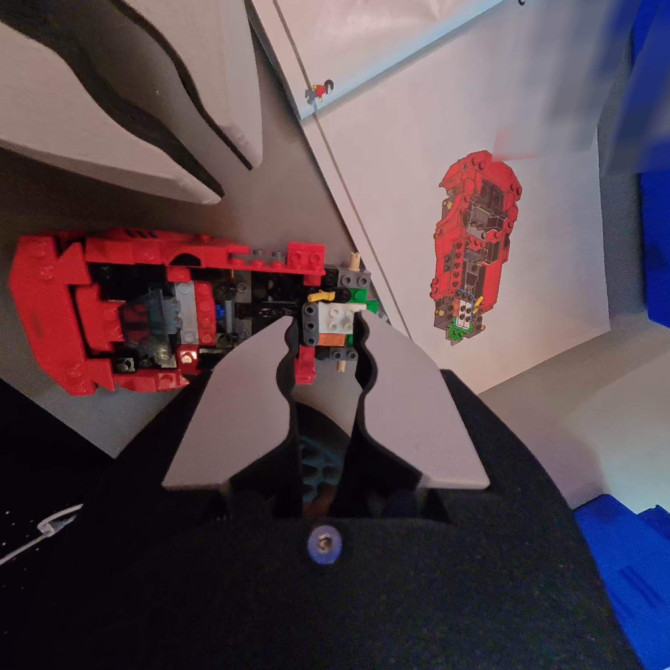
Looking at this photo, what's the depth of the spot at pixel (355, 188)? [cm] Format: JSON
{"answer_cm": 13.7}

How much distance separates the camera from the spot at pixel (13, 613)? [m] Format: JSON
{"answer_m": 0.165}

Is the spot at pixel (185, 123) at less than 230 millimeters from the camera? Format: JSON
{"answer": true}

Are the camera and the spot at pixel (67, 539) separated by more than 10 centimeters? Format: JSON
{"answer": false}

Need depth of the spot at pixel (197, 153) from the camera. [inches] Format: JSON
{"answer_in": 4.8}

